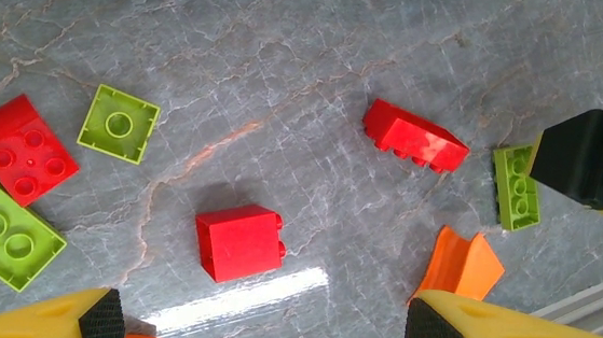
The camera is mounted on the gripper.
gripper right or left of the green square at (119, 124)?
right
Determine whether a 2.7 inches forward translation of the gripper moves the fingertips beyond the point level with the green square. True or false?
false
